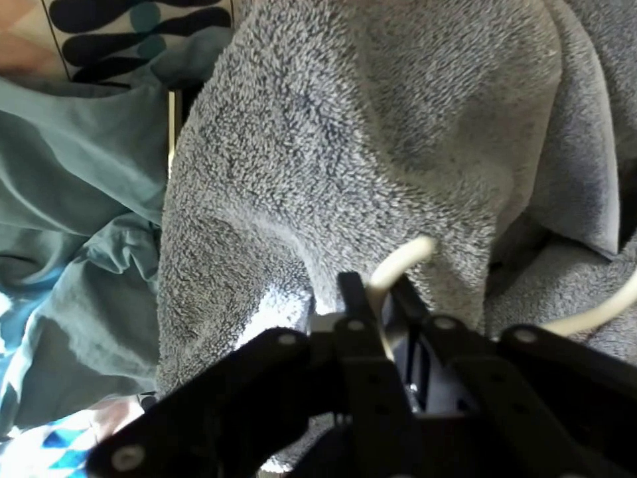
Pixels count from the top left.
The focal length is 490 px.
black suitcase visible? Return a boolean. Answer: False
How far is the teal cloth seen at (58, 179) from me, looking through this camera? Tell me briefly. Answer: The distance from the camera to the teal cloth seen at (58, 179) is 275 millimeters.
